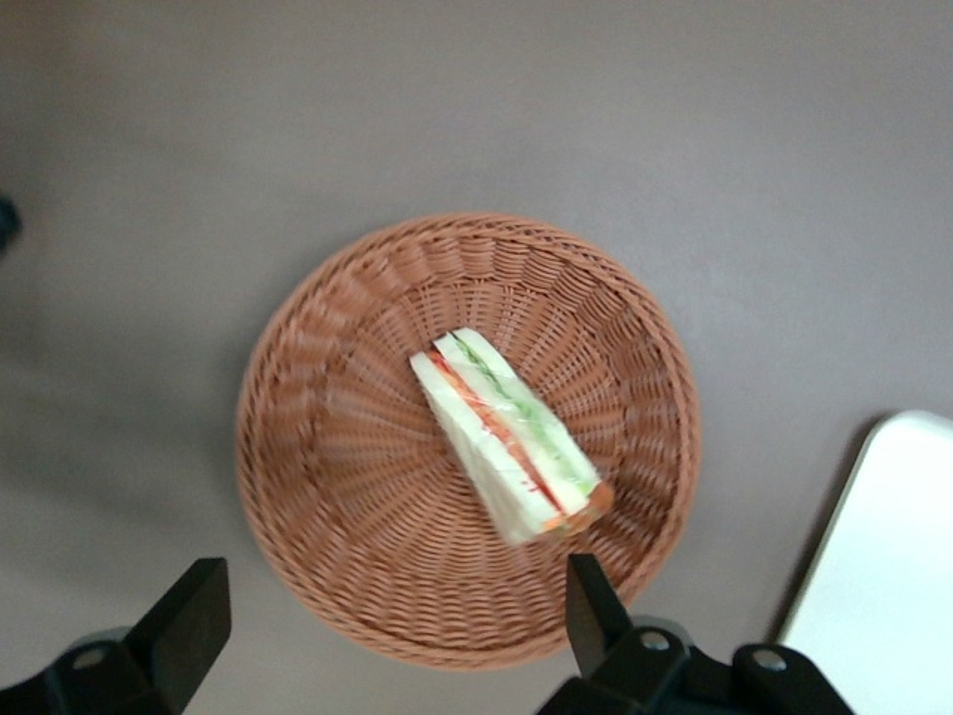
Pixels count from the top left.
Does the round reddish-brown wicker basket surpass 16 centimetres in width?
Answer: Yep
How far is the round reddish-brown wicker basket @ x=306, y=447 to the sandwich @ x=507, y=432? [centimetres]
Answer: 15 centimetres
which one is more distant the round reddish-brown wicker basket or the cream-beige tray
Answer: The cream-beige tray
